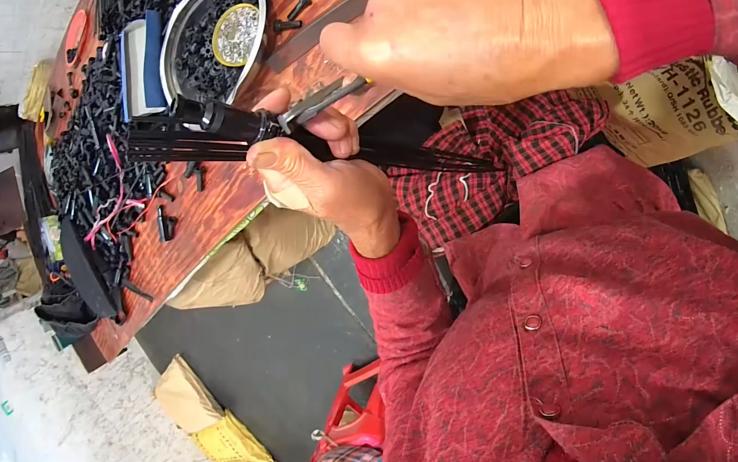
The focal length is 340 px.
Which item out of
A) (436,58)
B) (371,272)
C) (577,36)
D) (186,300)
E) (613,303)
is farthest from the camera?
(186,300)

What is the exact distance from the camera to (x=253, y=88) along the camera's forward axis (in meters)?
0.422

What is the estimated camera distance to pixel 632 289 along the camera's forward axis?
0.480 ft

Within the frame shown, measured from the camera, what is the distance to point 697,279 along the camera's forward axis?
0.380 feet

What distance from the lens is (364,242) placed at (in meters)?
0.265

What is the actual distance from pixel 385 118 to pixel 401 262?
383 mm

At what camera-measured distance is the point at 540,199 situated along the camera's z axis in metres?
0.386

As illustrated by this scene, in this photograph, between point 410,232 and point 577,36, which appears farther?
point 410,232

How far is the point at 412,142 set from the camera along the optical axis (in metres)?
0.657

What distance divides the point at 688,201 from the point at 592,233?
1091 millimetres

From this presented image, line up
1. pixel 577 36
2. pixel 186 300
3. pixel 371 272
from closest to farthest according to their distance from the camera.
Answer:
pixel 577 36, pixel 371 272, pixel 186 300

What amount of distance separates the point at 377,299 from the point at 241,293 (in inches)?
35.57

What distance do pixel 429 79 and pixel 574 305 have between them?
6.65 inches

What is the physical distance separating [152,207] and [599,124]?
80.4 cm

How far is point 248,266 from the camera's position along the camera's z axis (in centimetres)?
99.6

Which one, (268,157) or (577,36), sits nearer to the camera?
(577,36)

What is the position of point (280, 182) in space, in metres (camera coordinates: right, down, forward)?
(-0.060, -0.031, 0.224)

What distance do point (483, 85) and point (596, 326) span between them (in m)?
0.158

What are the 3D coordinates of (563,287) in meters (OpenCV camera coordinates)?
(0.129, 0.042, 0.203)

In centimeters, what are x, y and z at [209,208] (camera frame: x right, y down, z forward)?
(-26.0, -3.0, 51.4)

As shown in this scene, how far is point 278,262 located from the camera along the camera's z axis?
1156 millimetres

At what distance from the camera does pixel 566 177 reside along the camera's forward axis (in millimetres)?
396
